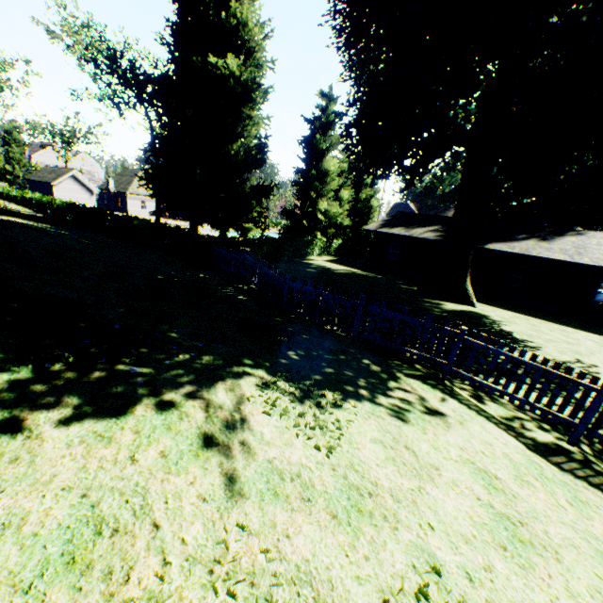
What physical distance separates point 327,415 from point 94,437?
9.56 feet

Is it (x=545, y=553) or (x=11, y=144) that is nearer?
(x=545, y=553)

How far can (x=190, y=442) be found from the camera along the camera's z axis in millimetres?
3303

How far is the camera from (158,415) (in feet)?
11.6

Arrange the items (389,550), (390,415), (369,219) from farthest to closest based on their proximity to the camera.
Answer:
(369,219) > (390,415) > (389,550)

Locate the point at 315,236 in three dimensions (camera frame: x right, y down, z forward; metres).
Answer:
(1.49, -7.13, 32.84)

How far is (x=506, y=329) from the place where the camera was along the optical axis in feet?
50.0

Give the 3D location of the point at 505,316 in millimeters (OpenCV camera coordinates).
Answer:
(12136, 869, 17938)

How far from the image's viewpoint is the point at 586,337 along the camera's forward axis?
15789mm

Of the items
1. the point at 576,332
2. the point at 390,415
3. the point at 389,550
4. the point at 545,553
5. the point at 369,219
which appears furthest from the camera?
the point at 369,219

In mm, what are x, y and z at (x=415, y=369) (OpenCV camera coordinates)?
(2733, 1644, 7258)

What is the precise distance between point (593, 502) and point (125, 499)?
6549mm

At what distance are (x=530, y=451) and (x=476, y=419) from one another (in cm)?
98

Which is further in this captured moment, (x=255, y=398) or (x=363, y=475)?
(x=255, y=398)

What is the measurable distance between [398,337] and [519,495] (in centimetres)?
400

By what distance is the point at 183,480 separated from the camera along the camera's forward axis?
2848 mm

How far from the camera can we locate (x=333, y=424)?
14.3 feet

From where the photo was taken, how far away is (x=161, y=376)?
4312 millimetres

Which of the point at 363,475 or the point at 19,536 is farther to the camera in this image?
the point at 363,475

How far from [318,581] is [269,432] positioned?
5.35 ft

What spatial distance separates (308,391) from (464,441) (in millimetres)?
2648

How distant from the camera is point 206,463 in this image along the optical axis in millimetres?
3129

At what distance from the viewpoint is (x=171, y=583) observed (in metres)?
2.12
